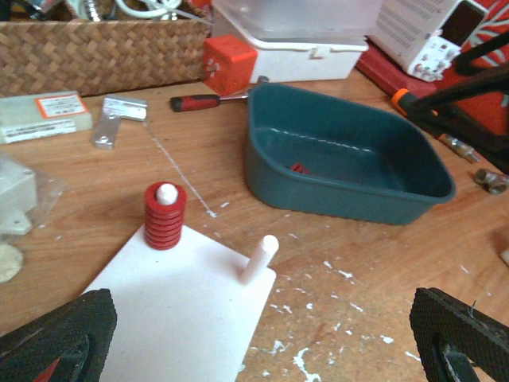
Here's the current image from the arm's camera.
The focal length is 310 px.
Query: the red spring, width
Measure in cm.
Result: I'd put it at 2.7 cm.
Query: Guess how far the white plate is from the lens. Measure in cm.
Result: Somewhere near 21.8 cm.
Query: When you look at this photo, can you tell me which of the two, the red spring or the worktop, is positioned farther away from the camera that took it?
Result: It's the worktop.
